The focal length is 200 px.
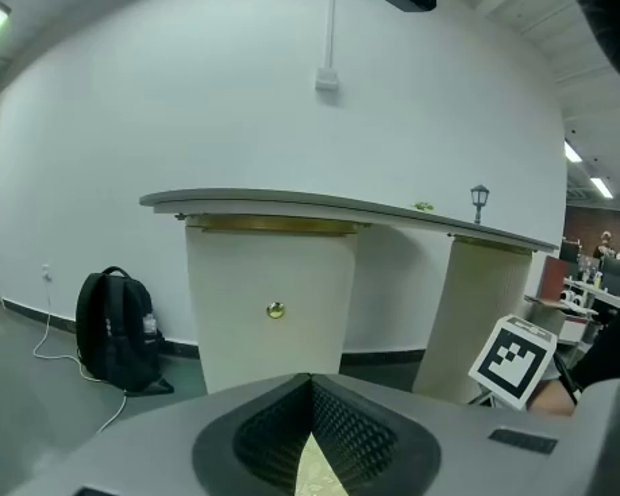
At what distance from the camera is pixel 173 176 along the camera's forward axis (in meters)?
0.781

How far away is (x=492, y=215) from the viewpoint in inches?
35.62

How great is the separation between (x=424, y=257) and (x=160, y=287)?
126.7 centimetres

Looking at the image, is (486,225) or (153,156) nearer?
(153,156)

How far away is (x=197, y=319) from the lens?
35.8 cm

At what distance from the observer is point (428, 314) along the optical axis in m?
0.937

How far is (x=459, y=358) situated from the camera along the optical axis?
0.543m

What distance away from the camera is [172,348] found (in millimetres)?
861

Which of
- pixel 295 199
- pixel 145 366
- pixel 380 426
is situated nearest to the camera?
pixel 380 426

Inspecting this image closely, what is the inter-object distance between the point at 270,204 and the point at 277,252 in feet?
0.283

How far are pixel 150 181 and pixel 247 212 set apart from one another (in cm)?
87.4

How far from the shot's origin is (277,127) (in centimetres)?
79.0

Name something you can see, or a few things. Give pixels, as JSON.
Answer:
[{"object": "black backpack", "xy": [118, 331]}]

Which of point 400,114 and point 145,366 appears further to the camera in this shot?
point 400,114

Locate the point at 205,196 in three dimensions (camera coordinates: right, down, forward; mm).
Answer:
(-121, -62, 223)

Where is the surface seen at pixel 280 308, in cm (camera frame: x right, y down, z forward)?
(-4.6, 9.4, 30.3)

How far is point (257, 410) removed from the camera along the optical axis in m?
0.062

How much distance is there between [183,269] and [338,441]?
96.0cm
